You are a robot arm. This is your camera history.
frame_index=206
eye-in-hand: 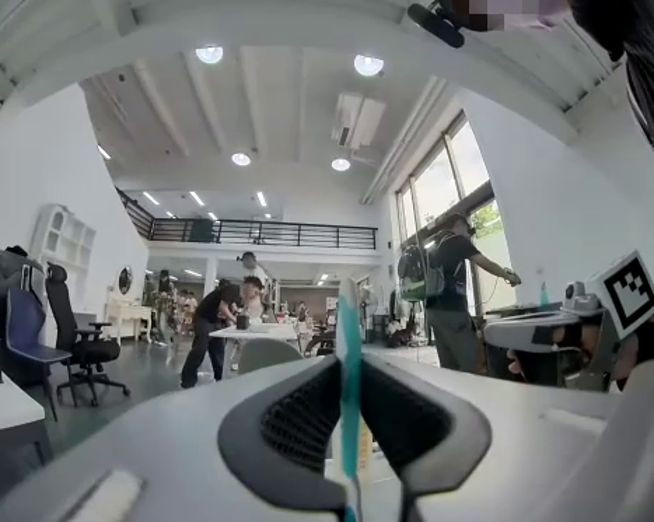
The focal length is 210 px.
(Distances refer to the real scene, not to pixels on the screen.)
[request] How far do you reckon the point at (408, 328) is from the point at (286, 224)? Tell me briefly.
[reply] 4.78 metres
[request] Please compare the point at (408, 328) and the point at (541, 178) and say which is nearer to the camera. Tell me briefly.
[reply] Should be the point at (541, 178).
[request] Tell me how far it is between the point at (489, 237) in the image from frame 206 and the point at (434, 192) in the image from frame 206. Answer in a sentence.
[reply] It's about 2.01 metres.
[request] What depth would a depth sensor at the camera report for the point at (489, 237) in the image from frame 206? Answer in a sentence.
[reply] I'd estimate 2.85 metres.
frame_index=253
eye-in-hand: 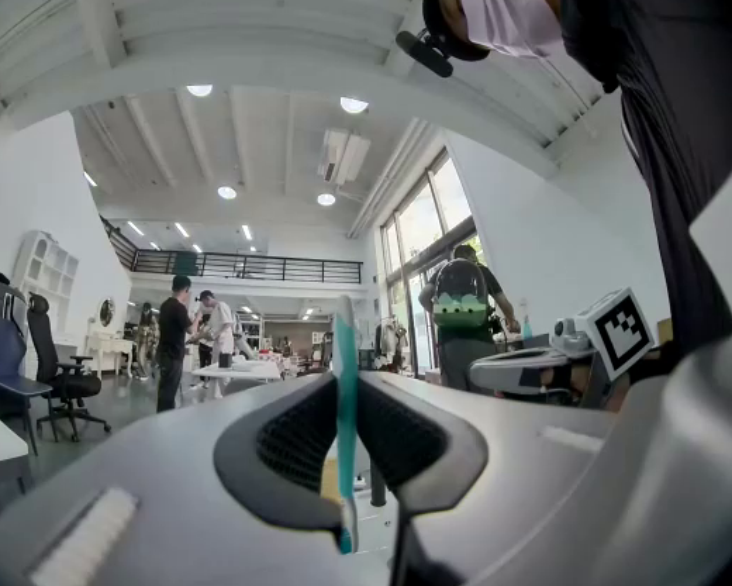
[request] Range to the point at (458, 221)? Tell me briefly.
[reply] 3.68 metres or so.
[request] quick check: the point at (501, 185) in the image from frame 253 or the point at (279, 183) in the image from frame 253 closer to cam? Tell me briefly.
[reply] The point at (501, 185) in the image from frame 253.
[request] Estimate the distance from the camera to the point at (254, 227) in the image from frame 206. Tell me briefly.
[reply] 6.79 metres, roughly.
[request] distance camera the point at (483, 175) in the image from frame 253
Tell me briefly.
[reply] 2.69 metres from the camera.
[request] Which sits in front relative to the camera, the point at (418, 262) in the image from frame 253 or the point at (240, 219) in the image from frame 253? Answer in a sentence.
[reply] The point at (418, 262) in the image from frame 253 is in front.
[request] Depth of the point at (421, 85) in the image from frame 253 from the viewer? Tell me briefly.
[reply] Somewhere near 0.99 metres.
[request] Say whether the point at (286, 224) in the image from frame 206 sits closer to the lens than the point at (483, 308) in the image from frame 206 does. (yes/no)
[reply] No.
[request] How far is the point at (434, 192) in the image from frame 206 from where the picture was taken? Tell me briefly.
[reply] About 4.42 metres from the camera.
